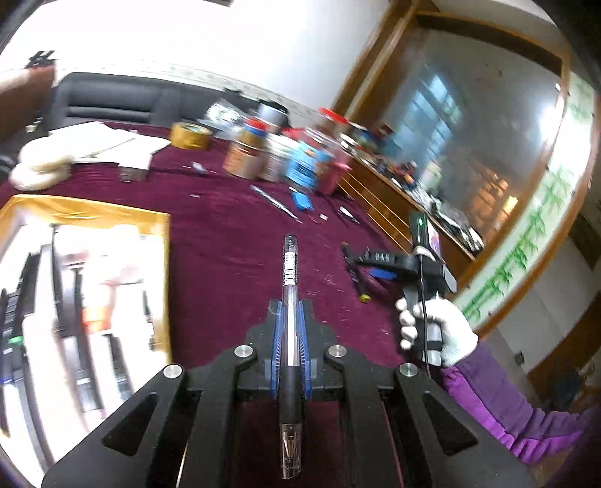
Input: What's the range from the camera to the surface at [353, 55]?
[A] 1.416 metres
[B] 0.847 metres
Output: A
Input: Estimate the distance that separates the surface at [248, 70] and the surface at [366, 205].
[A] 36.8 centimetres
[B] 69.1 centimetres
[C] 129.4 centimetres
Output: C
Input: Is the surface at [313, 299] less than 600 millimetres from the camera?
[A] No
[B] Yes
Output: B
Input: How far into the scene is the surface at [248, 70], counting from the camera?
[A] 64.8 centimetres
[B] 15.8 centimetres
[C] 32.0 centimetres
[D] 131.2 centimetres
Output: D
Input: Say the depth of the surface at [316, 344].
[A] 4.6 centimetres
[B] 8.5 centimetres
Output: B
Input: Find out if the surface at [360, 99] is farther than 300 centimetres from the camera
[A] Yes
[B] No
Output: B
